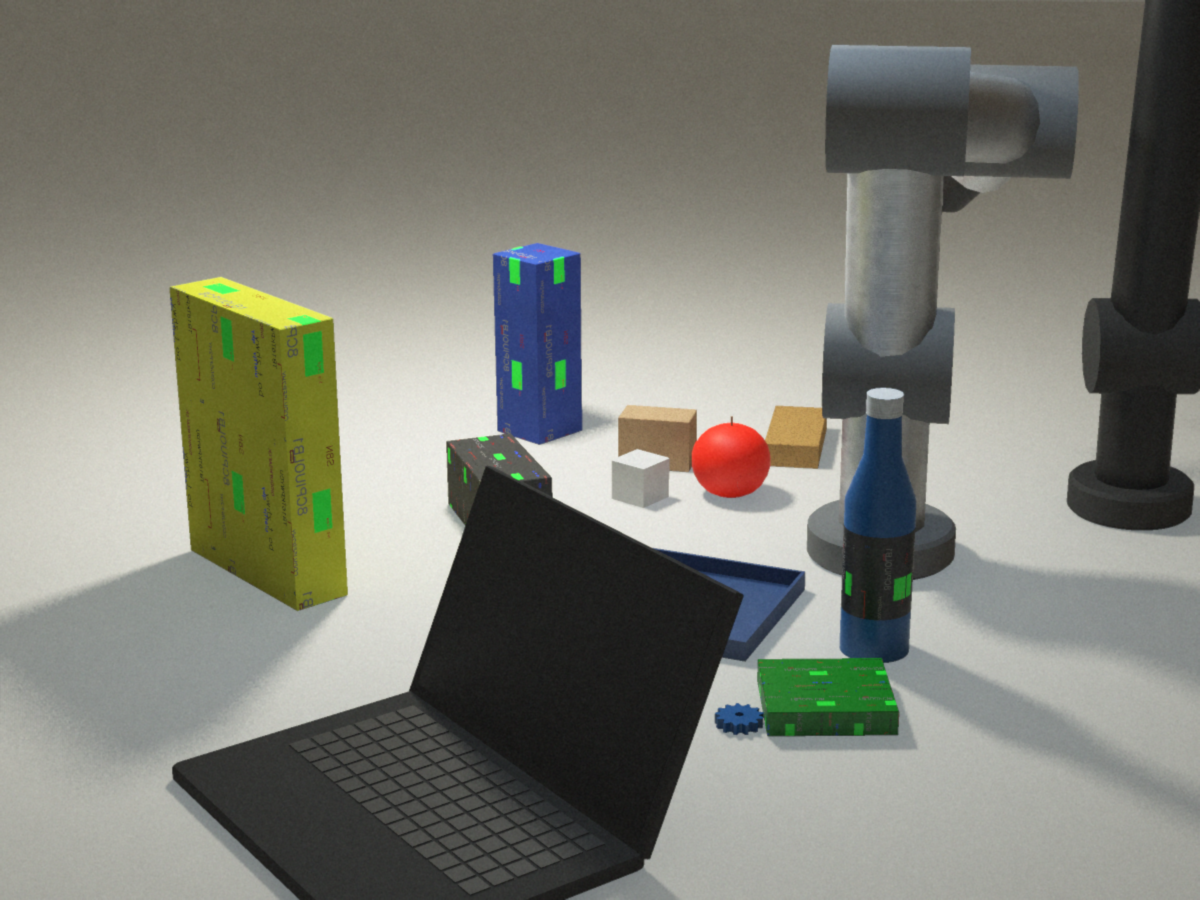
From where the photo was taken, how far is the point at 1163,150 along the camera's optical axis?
1.83 m

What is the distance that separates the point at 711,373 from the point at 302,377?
837 mm

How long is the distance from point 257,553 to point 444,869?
549 millimetres

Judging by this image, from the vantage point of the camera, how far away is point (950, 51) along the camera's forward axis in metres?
1.66

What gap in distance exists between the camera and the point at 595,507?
203.2 centimetres

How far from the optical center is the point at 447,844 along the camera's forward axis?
1383 mm

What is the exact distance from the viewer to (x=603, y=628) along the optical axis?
4.750 feet

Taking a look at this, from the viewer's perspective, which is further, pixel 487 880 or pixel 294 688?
pixel 294 688

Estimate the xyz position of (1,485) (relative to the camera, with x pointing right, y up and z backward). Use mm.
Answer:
(-636, -38, -2104)

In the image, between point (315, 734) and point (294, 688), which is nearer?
point (315, 734)

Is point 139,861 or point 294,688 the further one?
point 294,688

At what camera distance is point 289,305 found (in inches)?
69.88

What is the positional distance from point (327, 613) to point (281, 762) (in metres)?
0.30

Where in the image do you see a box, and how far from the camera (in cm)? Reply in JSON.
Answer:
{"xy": [659, 433], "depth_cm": 212.0}

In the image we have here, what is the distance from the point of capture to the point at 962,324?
2.67 metres

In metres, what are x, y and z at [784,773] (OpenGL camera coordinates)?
(0.140, -0.245, -1.502)

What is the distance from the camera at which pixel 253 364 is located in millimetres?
1750

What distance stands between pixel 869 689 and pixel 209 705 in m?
0.54
